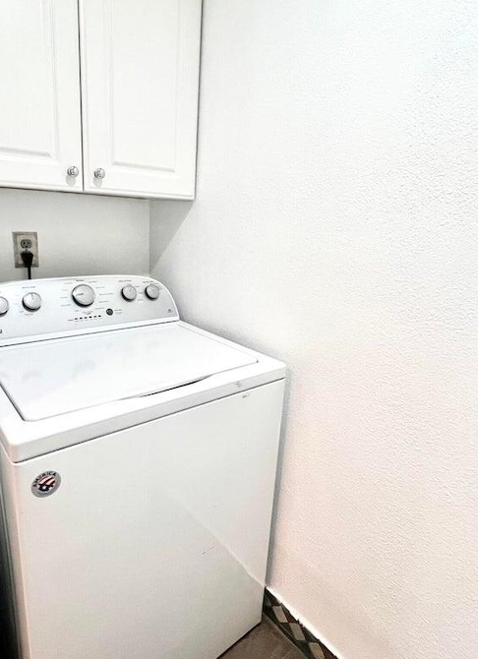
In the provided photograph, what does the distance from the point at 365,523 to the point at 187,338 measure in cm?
73

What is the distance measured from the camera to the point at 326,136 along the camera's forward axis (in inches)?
41.2

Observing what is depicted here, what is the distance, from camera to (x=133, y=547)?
925mm

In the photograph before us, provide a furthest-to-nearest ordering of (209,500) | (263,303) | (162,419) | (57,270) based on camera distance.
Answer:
1. (57,270)
2. (263,303)
3. (209,500)
4. (162,419)

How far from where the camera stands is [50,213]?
4.76 feet

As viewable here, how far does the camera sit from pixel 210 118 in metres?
1.35

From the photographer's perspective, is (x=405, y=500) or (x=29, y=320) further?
(x=29, y=320)

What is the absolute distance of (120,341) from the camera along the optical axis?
1258 mm

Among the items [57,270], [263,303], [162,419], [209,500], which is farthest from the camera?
[57,270]

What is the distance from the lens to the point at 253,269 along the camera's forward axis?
1293 mm

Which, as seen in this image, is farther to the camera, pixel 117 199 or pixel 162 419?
pixel 117 199

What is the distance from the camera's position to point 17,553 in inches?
30.5

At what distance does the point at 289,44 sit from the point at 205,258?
673mm

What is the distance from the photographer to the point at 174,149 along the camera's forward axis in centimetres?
136

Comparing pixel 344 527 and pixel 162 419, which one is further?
pixel 344 527

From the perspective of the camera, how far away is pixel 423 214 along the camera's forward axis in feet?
2.94

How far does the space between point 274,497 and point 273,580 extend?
315 millimetres

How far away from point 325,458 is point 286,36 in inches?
45.1

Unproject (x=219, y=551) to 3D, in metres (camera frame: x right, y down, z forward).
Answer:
(-0.05, 0.61, 1.15)

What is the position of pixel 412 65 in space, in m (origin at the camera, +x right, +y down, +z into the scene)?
(0.36, -0.55, 0.87)

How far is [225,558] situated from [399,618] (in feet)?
1.51

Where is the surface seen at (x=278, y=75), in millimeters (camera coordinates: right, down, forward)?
(107, -692, 1125)

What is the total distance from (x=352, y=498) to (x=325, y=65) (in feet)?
3.63
